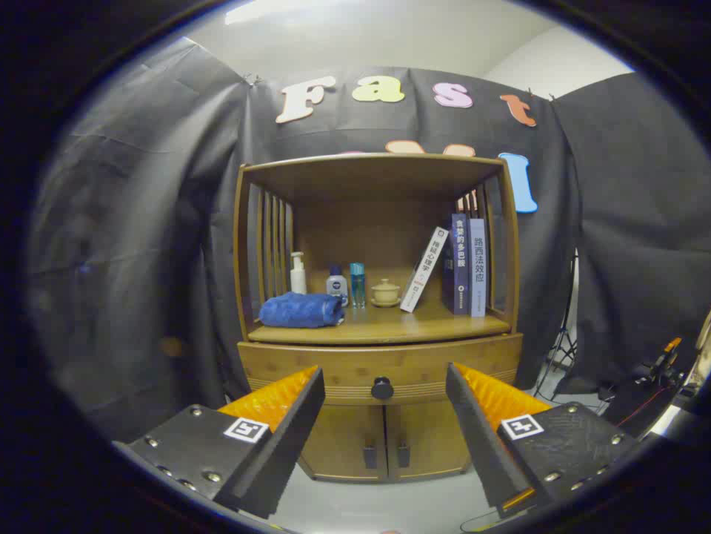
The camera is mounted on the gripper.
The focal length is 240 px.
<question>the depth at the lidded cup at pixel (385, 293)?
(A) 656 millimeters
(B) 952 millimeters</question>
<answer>A</answer>
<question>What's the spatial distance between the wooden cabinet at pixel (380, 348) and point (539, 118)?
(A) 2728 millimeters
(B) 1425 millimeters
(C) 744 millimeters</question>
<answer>B</answer>
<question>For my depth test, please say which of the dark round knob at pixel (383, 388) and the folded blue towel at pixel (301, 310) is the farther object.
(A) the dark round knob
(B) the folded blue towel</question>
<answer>B</answer>
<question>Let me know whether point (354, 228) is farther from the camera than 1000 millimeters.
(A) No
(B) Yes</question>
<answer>A</answer>
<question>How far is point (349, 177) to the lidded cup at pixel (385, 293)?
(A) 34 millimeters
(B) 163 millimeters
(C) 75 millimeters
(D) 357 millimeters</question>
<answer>D</answer>
